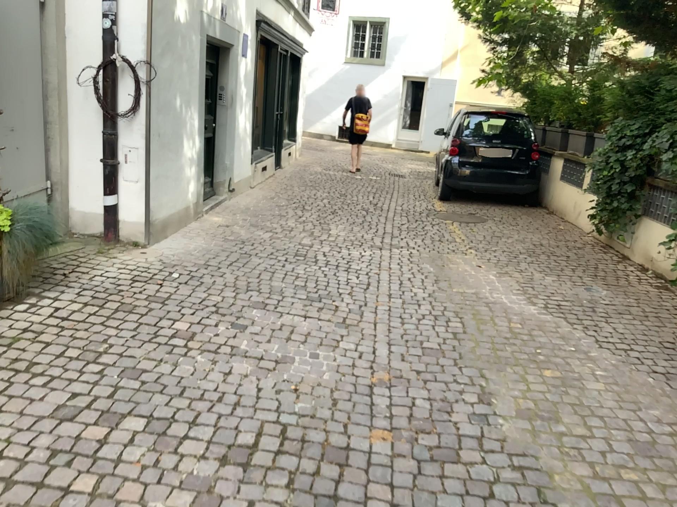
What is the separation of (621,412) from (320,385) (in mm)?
1525

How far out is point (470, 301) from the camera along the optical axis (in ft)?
14.6

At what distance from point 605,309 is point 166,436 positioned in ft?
11.6

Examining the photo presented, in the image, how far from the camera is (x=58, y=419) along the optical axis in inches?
92.4

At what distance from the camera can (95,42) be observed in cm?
455

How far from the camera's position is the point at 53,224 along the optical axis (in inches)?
137

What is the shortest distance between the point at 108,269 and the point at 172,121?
1.53 m

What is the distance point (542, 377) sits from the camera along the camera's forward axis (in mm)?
3166

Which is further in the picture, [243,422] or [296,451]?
[243,422]

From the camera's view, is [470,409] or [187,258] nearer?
[470,409]

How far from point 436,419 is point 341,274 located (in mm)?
2243

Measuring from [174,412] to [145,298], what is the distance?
4.54 ft

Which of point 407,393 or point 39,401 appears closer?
point 39,401

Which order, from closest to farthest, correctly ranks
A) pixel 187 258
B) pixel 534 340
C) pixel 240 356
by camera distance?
pixel 240 356 → pixel 534 340 → pixel 187 258

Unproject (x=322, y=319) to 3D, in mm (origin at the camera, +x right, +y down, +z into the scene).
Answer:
(-69, 437, 3762)

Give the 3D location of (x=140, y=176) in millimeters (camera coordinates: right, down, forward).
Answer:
(-1600, -639, 4699)

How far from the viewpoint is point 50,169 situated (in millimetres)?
4520

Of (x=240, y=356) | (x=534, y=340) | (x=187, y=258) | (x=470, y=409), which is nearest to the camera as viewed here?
(x=470, y=409)

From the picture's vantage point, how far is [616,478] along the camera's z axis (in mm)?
2328

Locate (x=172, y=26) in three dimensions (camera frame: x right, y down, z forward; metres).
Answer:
(-1.33, -1.88, 4.66)

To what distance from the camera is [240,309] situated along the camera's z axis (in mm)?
3752

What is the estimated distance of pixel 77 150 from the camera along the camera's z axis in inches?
186

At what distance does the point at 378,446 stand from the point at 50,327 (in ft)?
6.34
